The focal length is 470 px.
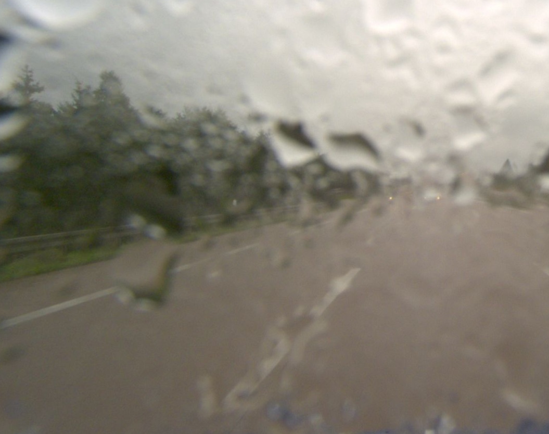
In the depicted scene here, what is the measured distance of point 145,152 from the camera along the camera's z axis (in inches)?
1911

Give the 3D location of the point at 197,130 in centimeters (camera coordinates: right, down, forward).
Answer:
(-666, -863, 5165)

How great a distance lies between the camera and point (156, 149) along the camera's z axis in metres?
47.8

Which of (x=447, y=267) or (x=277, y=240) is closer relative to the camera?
(x=447, y=267)

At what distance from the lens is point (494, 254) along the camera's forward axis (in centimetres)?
1047

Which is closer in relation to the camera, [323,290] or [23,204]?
[323,290]

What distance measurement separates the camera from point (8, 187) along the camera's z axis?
114ft

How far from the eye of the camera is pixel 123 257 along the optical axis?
48.0ft

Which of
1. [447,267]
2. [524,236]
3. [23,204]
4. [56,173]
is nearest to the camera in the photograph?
[447,267]

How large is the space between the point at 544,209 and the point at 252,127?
5662 cm

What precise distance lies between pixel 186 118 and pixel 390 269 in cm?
4604

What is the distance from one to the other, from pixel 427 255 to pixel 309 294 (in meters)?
4.32

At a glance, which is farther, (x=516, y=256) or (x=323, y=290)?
(x=516, y=256)

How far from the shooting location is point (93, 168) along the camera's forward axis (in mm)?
39165

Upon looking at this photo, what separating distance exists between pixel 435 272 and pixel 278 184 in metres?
66.7

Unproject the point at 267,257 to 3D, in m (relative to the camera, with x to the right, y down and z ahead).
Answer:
(0.00, 1.06, 13.11)

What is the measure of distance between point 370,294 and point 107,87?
5243cm

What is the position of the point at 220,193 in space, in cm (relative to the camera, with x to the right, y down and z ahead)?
(-413, -219, 4756)

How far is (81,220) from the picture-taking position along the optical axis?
37.1m

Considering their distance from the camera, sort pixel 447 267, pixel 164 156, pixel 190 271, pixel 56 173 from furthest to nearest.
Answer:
pixel 164 156 → pixel 56 173 → pixel 190 271 → pixel 447 267

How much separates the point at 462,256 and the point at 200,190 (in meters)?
39.2

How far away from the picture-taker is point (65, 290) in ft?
35.1

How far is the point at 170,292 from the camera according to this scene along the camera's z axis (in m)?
9.28
